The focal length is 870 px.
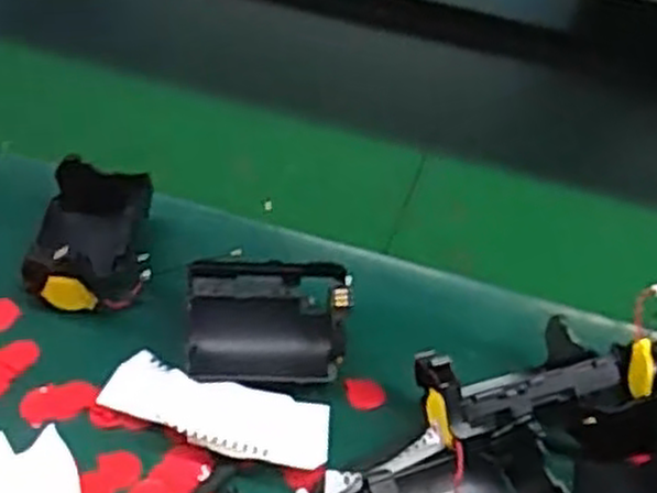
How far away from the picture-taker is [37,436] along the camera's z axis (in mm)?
345

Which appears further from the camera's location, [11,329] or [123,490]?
[11,329]

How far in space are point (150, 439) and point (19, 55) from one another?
1.265 feet

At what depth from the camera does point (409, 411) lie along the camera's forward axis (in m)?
0.38

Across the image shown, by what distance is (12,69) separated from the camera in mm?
649

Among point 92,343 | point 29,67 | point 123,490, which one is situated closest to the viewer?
point 123,490

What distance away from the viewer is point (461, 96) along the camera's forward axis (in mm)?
662

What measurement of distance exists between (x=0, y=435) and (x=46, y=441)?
1.8 cm

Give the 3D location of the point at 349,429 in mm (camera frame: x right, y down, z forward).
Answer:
(9, 79, 375)

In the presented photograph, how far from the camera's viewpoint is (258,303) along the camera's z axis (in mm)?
394

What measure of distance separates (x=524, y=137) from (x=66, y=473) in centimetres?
44.1

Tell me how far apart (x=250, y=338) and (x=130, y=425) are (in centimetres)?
6.5

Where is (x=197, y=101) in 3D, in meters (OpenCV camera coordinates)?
(-0.094, -0.104, 0.623)

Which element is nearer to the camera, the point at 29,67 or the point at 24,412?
the point at 24,412

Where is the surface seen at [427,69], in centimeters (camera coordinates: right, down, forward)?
(7.5, -13.4, 66.2)

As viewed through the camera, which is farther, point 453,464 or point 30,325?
point 30,325

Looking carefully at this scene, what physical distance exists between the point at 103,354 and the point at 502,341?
18.2 centimetres

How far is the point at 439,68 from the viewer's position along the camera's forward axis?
661 mm

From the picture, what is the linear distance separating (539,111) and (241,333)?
357 mm

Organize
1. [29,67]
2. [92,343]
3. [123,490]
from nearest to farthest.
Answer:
1. [123,490]
2. [92,343]
3. [29,67]

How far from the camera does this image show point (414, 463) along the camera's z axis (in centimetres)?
34.5

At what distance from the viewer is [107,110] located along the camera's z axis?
65.9cm

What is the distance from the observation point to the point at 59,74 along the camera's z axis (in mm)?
635
